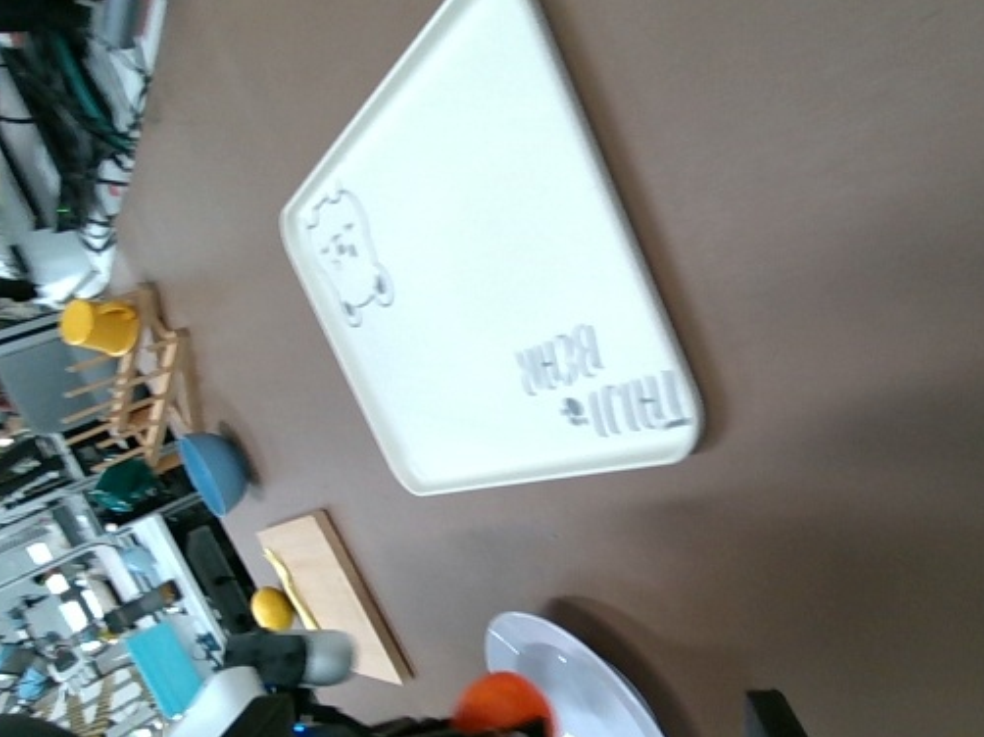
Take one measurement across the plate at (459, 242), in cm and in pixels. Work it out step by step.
Physical size: about 26.8 cm
Edges: (390, 73), (557, 477)
Size in pixels = sqrt((557 - 390)^2 + (477 - 73)^2) = 437 px
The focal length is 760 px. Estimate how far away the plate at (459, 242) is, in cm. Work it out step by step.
Distance from the camera = focal length * physical size / size in pixels = 760 * 26.8 / 437 = 46.6 cm
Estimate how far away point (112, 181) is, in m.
0.997
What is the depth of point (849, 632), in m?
0.378
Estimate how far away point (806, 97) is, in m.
0.284
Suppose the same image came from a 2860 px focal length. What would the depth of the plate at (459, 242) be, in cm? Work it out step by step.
Distance from the camera = focal length * physical size / size in pixels = 2860 * 26.8 / 437 = 175.4 cm
